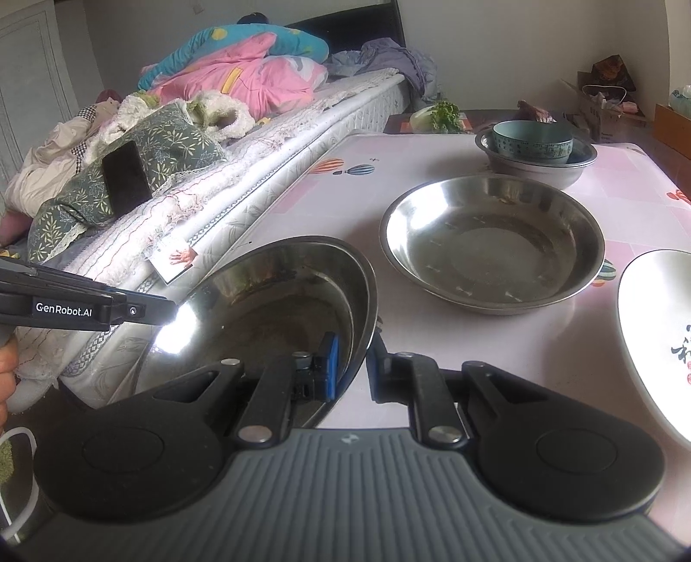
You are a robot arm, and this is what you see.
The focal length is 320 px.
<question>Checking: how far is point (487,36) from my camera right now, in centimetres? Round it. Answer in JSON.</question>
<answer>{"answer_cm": 139}</answer>
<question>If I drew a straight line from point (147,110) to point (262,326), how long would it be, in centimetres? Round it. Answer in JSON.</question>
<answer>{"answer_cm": 74}</answer>
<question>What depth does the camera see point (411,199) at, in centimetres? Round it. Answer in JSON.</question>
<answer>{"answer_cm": 32}</answer>
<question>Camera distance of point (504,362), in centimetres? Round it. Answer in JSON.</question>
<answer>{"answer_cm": 19}</answer>
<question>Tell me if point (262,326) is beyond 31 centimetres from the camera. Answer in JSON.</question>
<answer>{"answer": false}</answer>
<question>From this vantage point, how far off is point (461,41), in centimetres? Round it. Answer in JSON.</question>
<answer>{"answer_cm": 147}</answer>
